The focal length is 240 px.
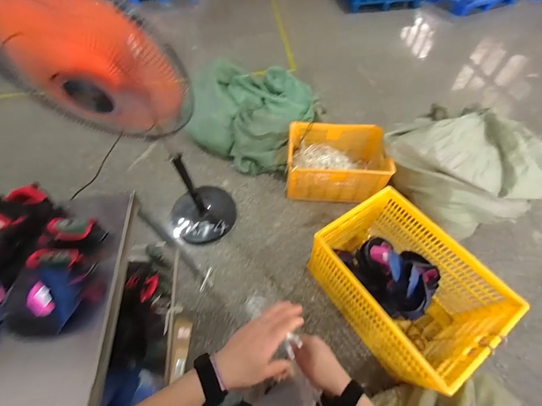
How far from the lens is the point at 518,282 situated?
4.478 feet

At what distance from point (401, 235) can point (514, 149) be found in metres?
0.678

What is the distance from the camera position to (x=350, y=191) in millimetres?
1524

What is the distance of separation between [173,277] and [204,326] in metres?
0.390

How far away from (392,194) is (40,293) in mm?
1294

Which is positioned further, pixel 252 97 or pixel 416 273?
pixel 252 97

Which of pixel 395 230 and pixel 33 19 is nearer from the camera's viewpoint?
pixel 33 19

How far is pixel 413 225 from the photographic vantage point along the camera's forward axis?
3.776ft

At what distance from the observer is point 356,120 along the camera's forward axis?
193.3cm

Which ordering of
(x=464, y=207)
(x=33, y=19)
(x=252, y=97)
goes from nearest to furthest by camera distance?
(x=33, y=19) < (x=464, y=207) < (x=252, y=97)

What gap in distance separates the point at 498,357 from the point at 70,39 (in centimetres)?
198.3

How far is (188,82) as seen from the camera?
67.6 centimetres

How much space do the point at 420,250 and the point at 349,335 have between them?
55.0 centimetres

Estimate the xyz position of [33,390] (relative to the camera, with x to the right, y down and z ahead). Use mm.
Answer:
(-800, 631, 817)

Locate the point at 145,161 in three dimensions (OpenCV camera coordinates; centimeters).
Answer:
(-95.8, -31.9, 185.3)

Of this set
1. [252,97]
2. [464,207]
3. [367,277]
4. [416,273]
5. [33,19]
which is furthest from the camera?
[252,97]

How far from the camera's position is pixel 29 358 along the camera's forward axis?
810mm

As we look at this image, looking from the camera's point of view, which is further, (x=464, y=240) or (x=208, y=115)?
(x=208, y=115)

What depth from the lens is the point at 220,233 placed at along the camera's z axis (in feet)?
4.902

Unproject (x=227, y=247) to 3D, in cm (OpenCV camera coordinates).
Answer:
(-26.5, 27.1, 147.5)

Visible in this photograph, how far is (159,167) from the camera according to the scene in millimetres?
1735

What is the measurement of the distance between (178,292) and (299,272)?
2.206ft

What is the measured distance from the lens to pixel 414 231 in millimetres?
1168
